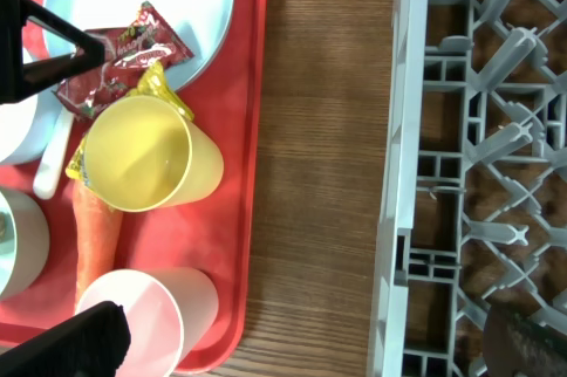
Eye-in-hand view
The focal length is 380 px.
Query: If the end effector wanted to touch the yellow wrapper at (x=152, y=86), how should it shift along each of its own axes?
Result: Left by 116 millimetres; up by 18 millimetres; forward by 224 millimetres.
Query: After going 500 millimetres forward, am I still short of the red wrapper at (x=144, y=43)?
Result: No.
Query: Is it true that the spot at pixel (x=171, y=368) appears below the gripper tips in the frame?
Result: Yes.
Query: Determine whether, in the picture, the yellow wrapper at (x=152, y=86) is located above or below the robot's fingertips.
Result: Above.
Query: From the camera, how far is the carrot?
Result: Approximately 301 millimetres.
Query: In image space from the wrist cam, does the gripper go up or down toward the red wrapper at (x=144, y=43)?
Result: Up.
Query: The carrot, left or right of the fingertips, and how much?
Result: Left by 163 millimetres.
